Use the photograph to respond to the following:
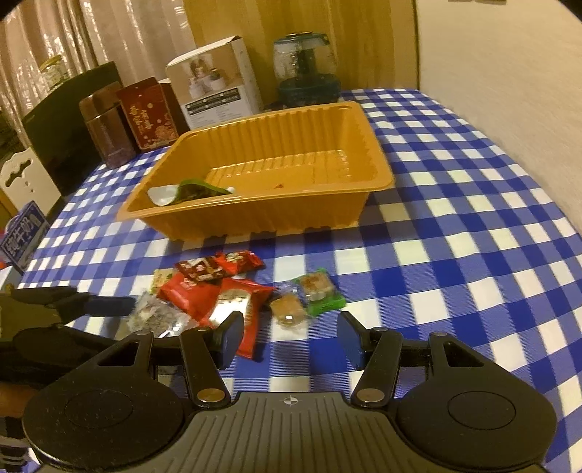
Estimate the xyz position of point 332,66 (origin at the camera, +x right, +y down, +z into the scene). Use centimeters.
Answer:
(7.9, -34.7, 42.0)

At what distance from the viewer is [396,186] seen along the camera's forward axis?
0.29 metres

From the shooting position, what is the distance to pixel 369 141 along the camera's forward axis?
243 millimetres

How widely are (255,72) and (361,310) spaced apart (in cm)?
55.6

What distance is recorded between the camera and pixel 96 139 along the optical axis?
1.521ft

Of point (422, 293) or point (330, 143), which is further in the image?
point (330, 143)

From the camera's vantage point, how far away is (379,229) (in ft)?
0.82

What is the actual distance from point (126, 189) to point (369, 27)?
609 mm

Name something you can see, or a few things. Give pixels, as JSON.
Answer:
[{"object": "small clear-wrapped brown sweet", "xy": [288, 309]}]

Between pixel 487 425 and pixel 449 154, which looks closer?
pixel 487 425

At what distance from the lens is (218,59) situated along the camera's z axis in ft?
1.22

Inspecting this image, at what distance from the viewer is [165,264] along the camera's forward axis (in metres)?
0.28

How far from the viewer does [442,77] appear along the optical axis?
414 mm

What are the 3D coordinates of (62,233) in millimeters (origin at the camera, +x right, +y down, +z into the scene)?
(-436, -37, 383)

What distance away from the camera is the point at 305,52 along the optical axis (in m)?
0.39

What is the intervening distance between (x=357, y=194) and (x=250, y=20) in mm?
503

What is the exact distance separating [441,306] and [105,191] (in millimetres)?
577
